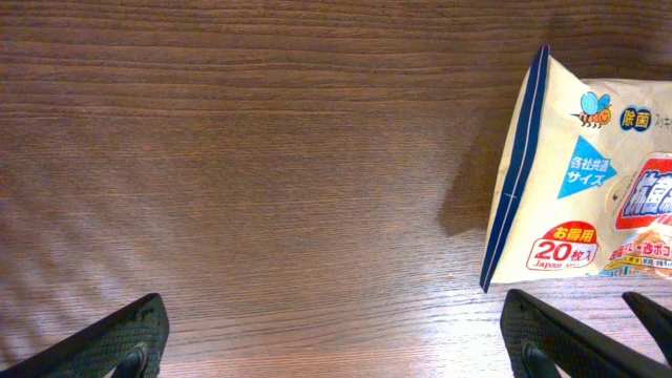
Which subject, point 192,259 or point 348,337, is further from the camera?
point 348,337

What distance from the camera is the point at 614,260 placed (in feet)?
0.656

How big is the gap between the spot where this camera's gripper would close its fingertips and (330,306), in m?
0.151

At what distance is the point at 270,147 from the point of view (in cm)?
19.5

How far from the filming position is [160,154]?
191 mm

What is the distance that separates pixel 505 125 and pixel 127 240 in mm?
240

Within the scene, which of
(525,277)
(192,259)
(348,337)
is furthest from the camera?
(348,337)

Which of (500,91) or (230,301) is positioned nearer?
(500,91)

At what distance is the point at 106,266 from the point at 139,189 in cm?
5.9

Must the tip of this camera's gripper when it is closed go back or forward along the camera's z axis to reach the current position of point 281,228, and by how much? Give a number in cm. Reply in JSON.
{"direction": "forward", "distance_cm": 11.9}

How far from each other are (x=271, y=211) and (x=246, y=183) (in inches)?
0.92

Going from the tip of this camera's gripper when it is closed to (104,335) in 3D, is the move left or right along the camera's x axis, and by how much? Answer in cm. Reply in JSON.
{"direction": "left", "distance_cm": 4.7}

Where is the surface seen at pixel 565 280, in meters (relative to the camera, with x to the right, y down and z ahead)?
(0.170, 0.068, 0.251)

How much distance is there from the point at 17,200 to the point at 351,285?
0.205 metres

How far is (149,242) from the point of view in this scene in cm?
20.9

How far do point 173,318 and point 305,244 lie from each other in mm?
105

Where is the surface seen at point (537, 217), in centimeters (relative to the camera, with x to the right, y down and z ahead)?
(10.6, 1.5, 18.0)

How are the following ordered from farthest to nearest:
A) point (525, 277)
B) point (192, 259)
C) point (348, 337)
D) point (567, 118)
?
1. point (348, 337)
2. point (192, 259)
3. point (525, 277)
4. point (567, 118)

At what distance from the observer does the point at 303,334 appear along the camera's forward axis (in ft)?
0.806

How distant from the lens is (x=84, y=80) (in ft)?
0.571

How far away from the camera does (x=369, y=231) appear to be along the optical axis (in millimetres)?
221

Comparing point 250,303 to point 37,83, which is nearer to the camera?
point 37,83

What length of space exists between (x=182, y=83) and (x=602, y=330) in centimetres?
35.4

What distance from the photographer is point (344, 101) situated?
0.623 ft

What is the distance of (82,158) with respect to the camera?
0.615 feet

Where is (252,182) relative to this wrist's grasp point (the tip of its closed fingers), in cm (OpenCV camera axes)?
(-4.9, -3.8, 10.6)

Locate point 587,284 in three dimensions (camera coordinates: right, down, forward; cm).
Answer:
(18.9, 7.1, 25.5)
